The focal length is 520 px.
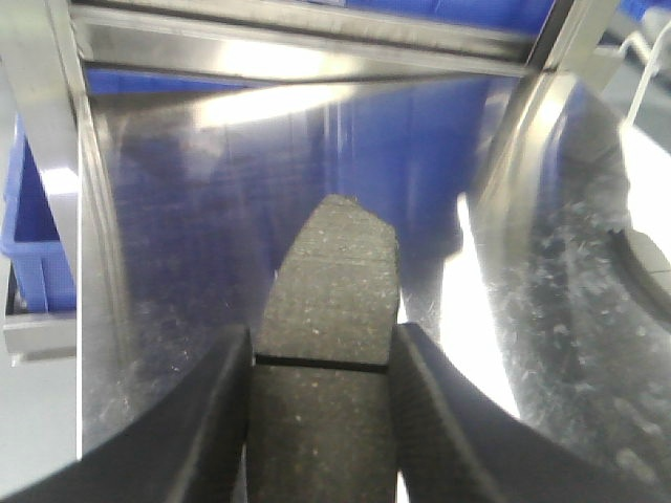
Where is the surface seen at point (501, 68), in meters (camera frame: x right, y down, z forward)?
(0.236, -0.211, 0.691)

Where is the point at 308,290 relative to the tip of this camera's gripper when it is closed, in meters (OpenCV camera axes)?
(-0.004, -0.014, 0.014)

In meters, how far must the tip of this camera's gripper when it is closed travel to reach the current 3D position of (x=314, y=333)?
0.009

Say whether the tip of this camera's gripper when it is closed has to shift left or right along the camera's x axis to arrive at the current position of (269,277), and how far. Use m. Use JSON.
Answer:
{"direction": "left", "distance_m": 0.040}

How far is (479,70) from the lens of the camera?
0.679m

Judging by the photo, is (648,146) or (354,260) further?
(648,146)

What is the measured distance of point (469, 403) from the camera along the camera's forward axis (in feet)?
0.272

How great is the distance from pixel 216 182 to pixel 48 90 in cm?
19.9

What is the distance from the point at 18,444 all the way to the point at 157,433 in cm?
120.0

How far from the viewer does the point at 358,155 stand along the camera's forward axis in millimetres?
504

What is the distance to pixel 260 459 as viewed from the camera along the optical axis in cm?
12.1

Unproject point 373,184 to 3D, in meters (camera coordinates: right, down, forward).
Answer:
(0.046, -0.039, 0.475)

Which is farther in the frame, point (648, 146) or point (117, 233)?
point (648, 146)

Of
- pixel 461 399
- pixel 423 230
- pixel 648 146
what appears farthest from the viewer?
pixel 648 146

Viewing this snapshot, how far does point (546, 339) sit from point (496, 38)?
46.2 centimetres

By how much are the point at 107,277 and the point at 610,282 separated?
1.284ft

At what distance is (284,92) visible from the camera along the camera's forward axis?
0.569m

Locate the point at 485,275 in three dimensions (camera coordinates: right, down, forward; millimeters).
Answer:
(129, 38, 413)

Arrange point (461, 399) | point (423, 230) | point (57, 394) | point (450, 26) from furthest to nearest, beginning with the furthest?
point (57, 394) > point (450, 26) > point (423, 230) > point (461, 399)

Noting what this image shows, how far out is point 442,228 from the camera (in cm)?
44.5

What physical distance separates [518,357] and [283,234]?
0.195m

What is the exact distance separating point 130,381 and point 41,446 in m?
0.925

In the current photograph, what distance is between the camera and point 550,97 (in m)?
0.644

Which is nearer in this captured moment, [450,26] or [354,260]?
[354,260]

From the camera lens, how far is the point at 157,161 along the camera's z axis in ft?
1.506

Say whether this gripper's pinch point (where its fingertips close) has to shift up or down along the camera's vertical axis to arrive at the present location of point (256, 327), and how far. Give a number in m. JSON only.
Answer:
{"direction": "down", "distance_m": 0.037}

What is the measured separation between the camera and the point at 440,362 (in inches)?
3.82
